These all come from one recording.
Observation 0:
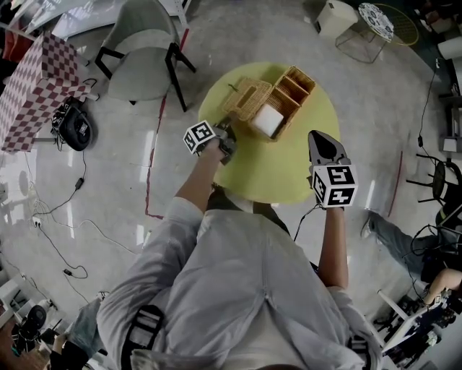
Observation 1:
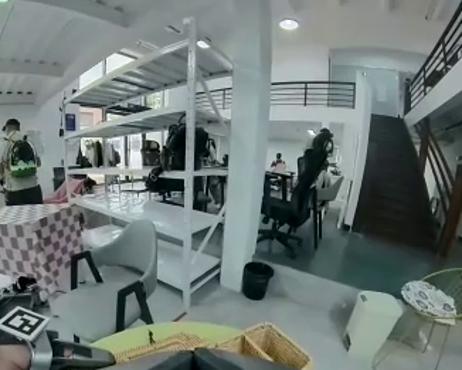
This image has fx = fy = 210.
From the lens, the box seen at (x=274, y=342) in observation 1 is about 0.4 m away.
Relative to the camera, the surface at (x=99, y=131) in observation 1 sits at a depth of 1.9 m.
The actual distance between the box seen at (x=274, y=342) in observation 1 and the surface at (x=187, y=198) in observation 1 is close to 1.1 m.
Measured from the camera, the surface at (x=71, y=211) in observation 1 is 1.5 m away.
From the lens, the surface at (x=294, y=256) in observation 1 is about 1.9 m away.
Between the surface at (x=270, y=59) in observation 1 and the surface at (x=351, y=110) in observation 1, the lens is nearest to the surface at (x=270, y=59) in observation 1.
